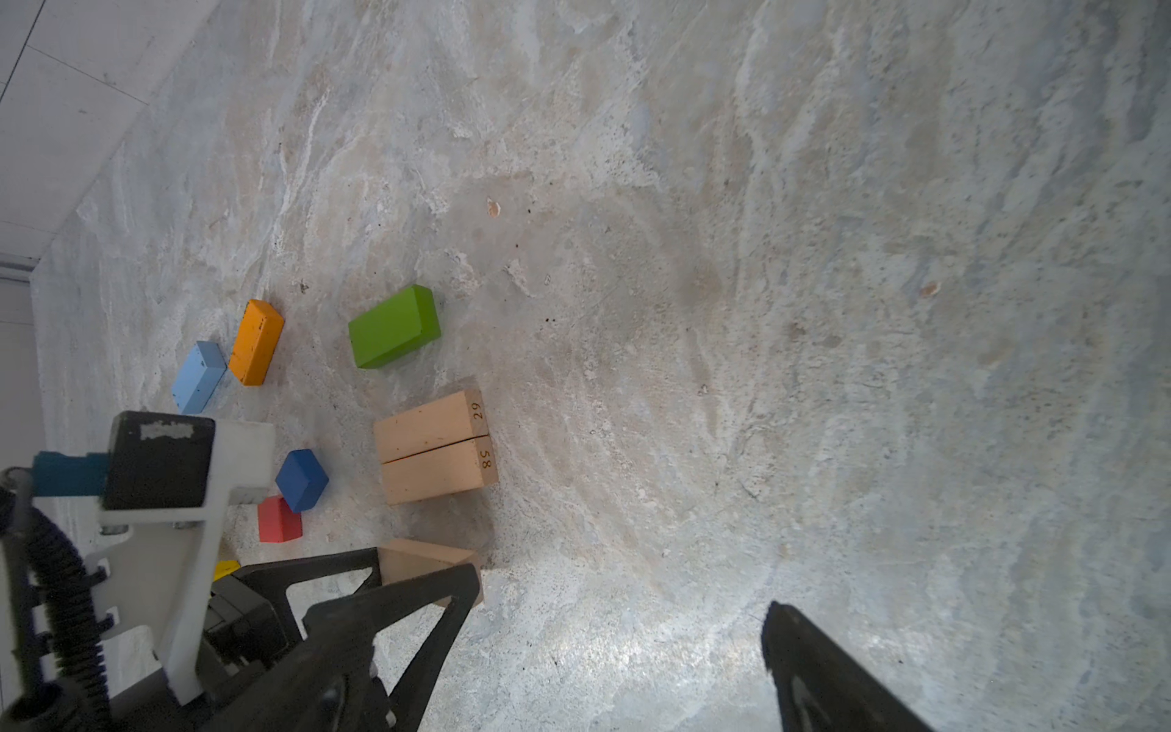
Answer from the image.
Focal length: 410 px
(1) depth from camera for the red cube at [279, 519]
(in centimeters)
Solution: 29.9
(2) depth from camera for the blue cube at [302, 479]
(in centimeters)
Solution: 28.8
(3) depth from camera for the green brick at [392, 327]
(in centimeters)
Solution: 24.7
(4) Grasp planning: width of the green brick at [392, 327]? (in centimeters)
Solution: 3.3
